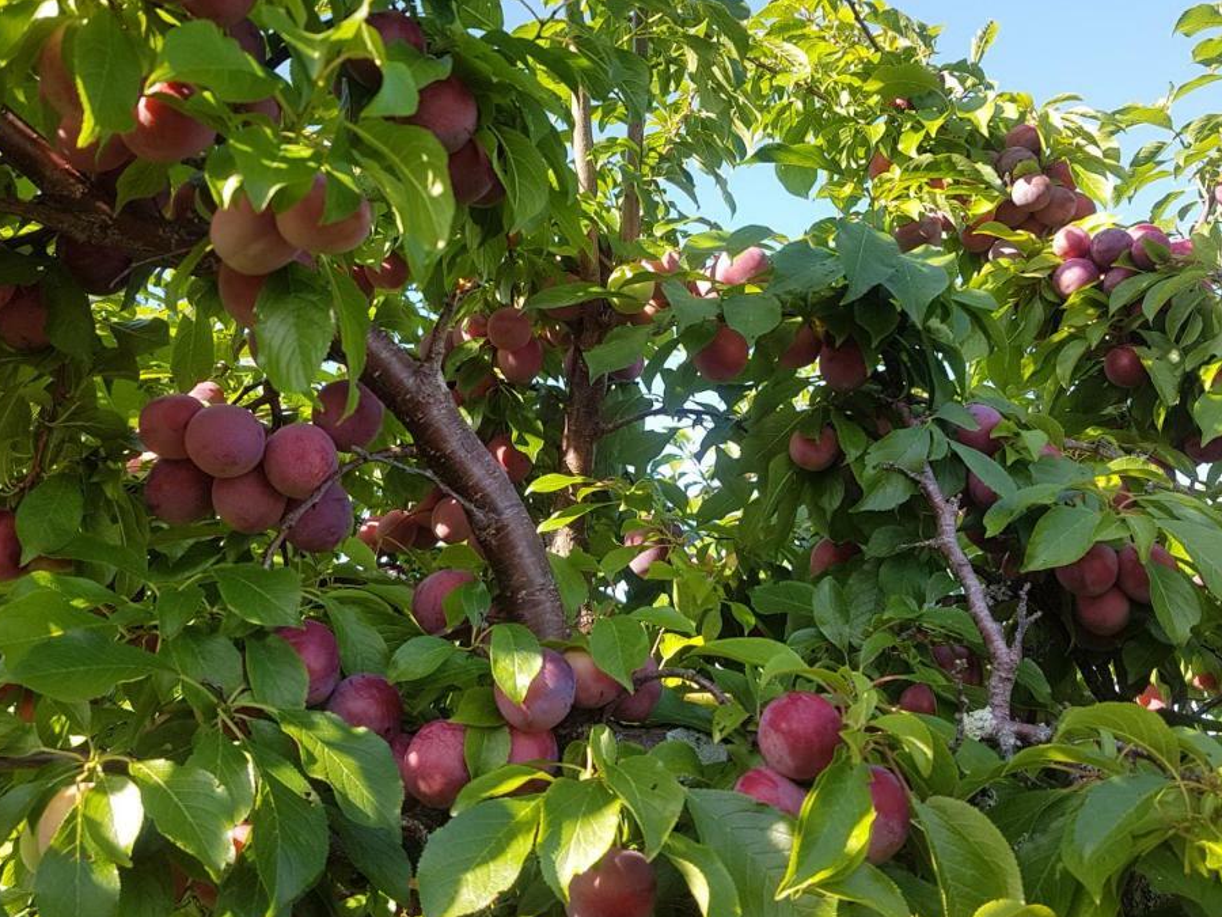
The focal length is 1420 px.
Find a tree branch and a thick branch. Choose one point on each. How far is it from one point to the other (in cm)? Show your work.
Tree branch: pixel (982, 622), depth: about 79.4 cm
Thick branch: pixel (383, 357), depth: about 80.6 cm
Difference in the image plane: about 36.8 cm
Depth difference = 80.6 - 79.4 = 1.2 cm
Distance = sqrt(difference in the image plane^2 + depth difference^2) = sqrt(36.8^2 + 1.2^2) = 36.8 cm
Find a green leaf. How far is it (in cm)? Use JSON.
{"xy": [287, 832], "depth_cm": 62.9}
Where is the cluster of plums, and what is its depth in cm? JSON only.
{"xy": [255, 462], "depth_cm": 77.5}
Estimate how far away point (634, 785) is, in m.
0.607
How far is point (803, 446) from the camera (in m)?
0.943
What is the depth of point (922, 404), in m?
0.971
